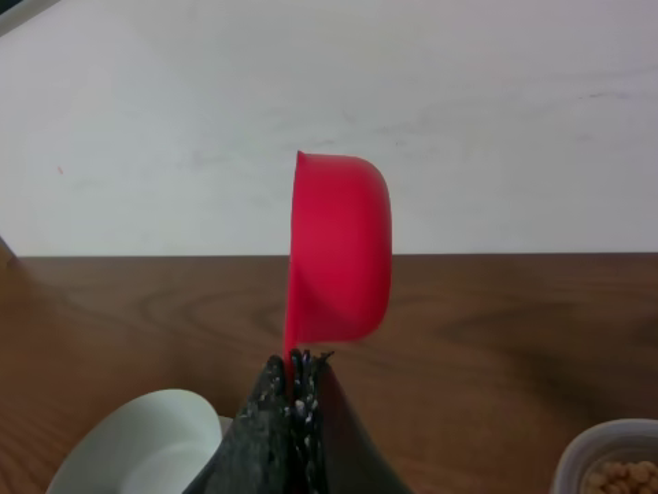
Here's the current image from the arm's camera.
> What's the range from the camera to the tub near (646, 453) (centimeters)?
21.2 centimeters
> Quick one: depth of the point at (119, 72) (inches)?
19.1 inches
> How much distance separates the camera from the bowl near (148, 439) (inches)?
12.0 inches
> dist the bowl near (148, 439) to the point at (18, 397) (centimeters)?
30.5 centimeters
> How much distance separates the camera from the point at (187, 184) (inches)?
21.8 inches
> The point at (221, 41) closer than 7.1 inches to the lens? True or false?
false
